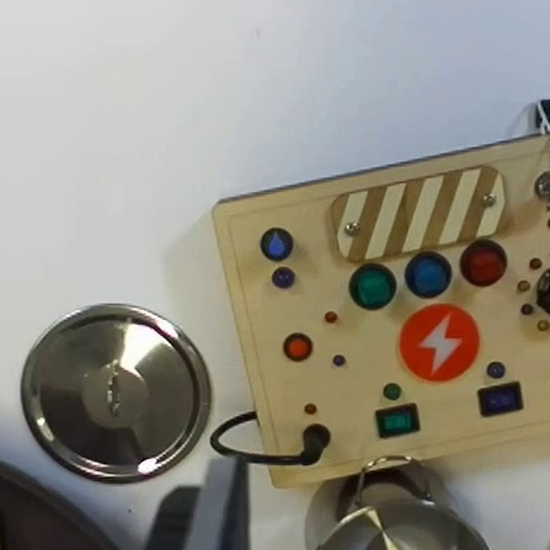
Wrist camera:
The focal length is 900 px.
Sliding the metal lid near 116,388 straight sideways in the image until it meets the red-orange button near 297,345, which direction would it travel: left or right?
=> right
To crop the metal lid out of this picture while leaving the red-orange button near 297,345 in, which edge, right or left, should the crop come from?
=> left
